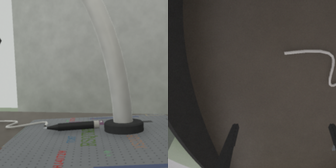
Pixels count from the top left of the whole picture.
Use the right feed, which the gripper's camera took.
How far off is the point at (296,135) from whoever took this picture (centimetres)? Looks like 40 centimetres.
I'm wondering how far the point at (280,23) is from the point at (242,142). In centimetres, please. Around 45 centimetres, point to point.
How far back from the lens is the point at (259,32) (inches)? That's 9 inches.
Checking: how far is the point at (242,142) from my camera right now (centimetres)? 47 centimetres.
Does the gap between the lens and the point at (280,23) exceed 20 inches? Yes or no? No.
